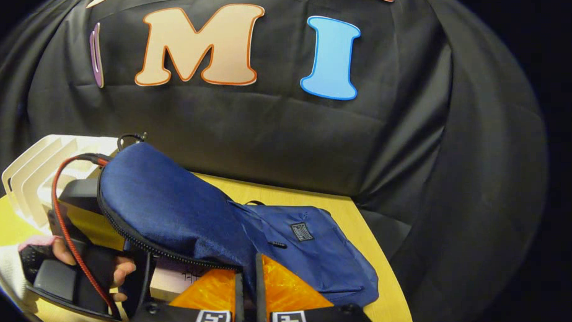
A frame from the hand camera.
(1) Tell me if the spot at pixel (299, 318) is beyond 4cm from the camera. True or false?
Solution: True
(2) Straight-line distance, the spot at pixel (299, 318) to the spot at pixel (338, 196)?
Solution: 64.8cm
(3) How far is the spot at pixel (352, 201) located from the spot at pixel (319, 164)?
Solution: 20.2cm
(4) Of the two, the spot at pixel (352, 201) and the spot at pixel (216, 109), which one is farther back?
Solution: The spot at pixel (352, 201)
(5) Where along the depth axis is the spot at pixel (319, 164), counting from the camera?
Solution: 61.9cm
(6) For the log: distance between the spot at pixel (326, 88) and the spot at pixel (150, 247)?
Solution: 57.3cm
